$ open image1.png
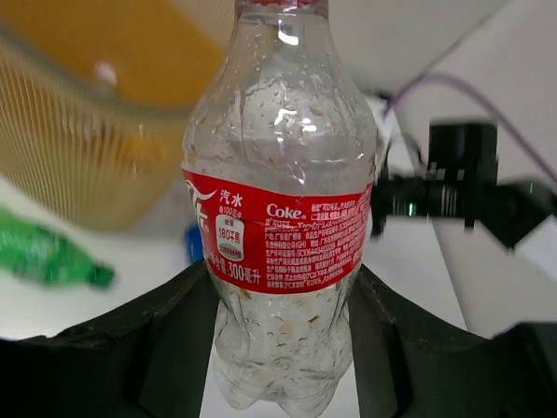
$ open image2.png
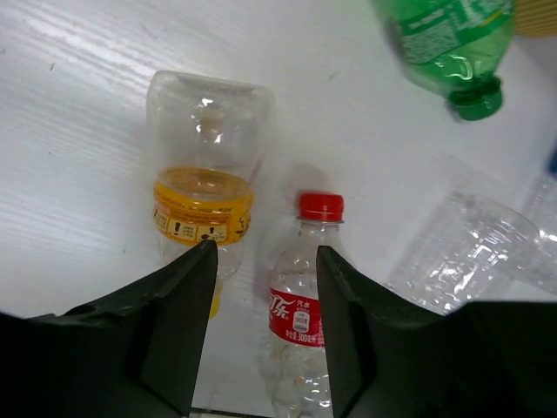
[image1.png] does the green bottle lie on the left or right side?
left
